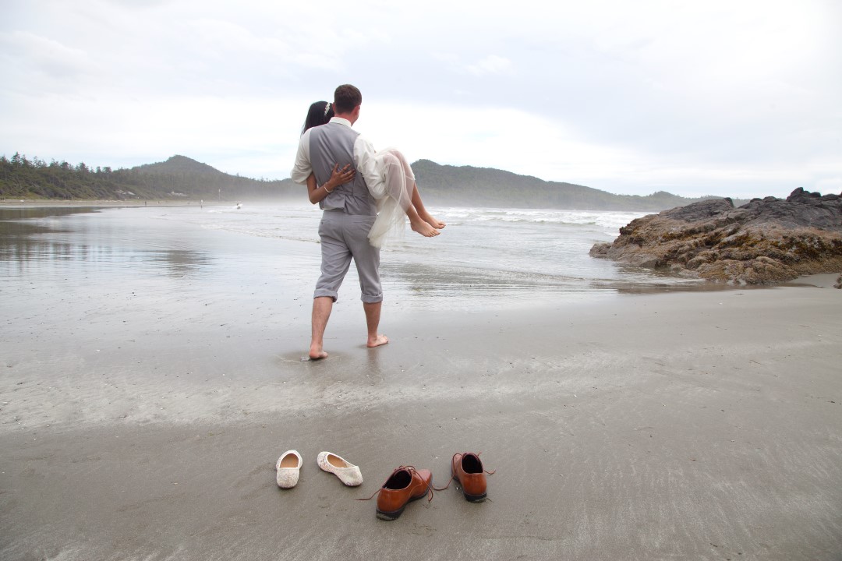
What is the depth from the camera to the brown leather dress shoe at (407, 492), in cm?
193.6
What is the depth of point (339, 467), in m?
2.117
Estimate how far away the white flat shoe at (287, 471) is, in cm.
209.4
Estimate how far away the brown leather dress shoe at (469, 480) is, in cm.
199.7
